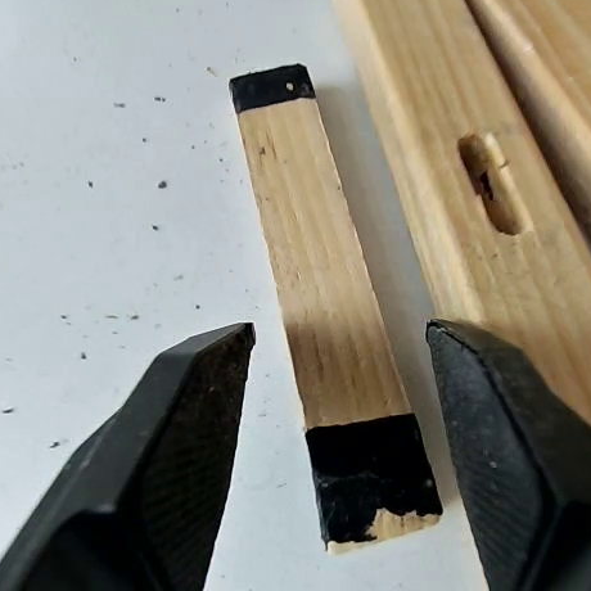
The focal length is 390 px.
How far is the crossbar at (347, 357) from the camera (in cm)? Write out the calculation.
Physical size ≈ 14.5 cm
Edge pixels: (288, 66), (385, 537)
Apparent size = √((385 − 288)² + (537 − 66)²) = 481 px
Depth = focal length × physical size / apparent size = 390 × 14.5 / 481 = 11.8 cm
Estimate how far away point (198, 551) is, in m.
0.069
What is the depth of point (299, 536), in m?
0.099
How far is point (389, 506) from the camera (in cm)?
9.1
